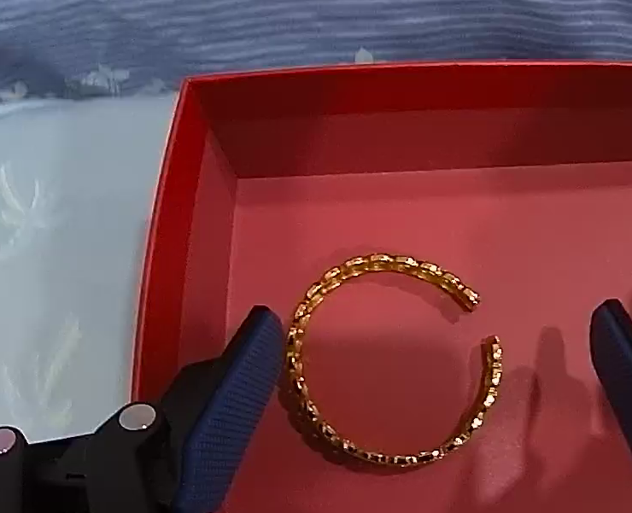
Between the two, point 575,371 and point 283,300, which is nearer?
point 575,371

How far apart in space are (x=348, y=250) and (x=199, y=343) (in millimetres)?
52

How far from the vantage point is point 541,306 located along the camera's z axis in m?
0.140

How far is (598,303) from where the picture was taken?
0.450 ft

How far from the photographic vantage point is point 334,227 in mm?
159

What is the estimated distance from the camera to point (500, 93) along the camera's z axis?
12.8 cm

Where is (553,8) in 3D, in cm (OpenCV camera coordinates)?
(9.8, -10.4, 18.7)

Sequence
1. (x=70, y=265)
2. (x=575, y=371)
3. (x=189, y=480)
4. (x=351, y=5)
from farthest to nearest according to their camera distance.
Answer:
(x=351, y=5) → (x=70, y=265) → (x=575, y=371) → (x=189, y=480)

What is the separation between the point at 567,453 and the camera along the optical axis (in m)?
0.124

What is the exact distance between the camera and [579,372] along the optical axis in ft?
0.431

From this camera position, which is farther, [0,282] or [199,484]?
[0,282]

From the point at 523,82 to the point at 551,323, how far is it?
69 mm

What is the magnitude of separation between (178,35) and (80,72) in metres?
0.062

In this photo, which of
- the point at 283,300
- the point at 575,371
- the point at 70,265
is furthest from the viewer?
the point at 70,265

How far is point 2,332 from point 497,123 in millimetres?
186

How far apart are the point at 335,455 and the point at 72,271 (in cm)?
11.0

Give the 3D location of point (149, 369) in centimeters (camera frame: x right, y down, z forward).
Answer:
(-3.6, 2.5, 10.7)

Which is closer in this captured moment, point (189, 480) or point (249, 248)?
point (189, 480)

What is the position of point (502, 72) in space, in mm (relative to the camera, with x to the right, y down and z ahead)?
(47, -47, 122)

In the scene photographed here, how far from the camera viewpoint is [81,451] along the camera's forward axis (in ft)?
0.267

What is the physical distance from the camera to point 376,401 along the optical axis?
0.139m

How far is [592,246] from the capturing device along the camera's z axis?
0.143 meters
